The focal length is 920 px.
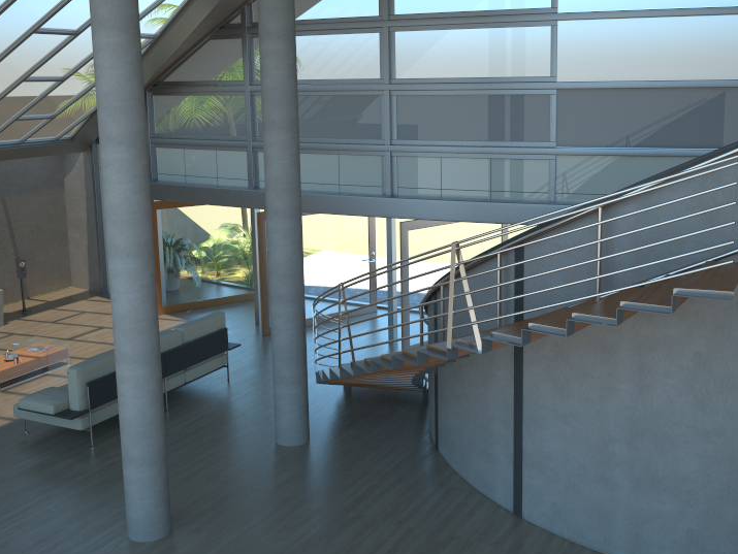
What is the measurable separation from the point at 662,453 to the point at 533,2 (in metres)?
6.96

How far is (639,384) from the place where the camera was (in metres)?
7.23

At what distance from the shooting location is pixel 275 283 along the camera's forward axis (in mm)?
9863

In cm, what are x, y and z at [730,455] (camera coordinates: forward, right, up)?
(692, 275, -136)

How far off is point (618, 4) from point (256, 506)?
7.64 meters

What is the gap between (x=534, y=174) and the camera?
40.9 ft

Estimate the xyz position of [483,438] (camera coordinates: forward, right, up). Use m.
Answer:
(8.77, 1.10, -1.55)

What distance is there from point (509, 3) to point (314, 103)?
134 inches

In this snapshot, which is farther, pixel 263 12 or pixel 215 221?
pixel 215 221

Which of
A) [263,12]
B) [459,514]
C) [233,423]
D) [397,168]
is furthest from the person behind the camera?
[397,168]

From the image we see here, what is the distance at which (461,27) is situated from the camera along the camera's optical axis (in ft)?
40.9

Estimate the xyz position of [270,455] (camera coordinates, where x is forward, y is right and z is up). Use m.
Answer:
(9.98, -1.05, -1.91)

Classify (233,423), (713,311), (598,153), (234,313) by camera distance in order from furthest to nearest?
(234,313)
(598,153)
(233,423)
(713,311)

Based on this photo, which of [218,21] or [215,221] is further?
[215,221]

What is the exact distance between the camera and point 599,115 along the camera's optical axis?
11968mm

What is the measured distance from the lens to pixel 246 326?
15.2 meters

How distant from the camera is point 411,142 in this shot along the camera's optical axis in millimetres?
13163

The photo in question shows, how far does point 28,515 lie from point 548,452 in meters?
4.86

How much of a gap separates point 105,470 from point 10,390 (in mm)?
3321

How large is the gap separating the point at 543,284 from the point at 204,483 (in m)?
4.05

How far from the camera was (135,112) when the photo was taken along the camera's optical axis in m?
7.50

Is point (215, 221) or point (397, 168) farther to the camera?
point (215, 221)

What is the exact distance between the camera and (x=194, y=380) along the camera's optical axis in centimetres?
1195
